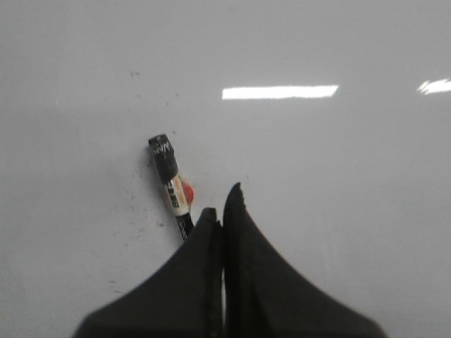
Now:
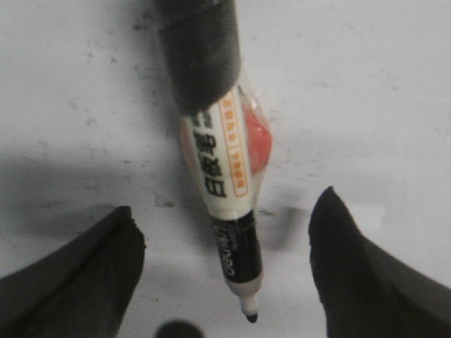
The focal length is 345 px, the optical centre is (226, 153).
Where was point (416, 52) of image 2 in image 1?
[229, 159]
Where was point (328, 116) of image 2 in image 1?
[210, 182]
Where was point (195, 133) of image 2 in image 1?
[168, 189]
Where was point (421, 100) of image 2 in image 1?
[237, 173]
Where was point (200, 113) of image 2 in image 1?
[168, 182]
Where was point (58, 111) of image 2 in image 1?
[122, 195]
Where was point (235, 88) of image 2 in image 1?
[177, 175]
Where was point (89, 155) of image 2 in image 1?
[132, 210]
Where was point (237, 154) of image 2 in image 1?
[180, 193]
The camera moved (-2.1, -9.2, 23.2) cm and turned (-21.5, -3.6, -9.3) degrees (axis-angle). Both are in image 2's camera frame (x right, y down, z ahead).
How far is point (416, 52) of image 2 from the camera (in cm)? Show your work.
In image 1: (229, 159)
Lens distortion: small
Corrected for the turn = (229, 159) rotated by (21.5, 3.6, 9.3) degrees = (262, 27)
Disparity in x = 262 - 416 = -154 px
Pixels from centre = 262 - 226 = 36 px
Depth = (focal length · move right - pixels from centre · move ahead) / disparity = (345 · (-2.1) - 36 · 23.2) / (-154) = (-724.5 - 835.2) / (-154) = -1559.7 / (-154) = 10.1 cm
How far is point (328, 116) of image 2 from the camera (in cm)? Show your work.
In image 1: (210, 182)
Lens distortion: small
Corrected for the turn = (210, 182) rotated by (21.5, 3.6, 9.3) degrees = (238, 49)
Disparity in x = 238 - 328 = -90 px
Pixels from centre = 238 - 226 = 12 px
Depth = (focal length · move right - pixels from centre · move ahead) / disparity = (345 · (-2.1) - 12 · 23.2) / (-90) = (-724.5 - 278.4) / (-90) = -1002.9 / (-90) = 11.1 cm
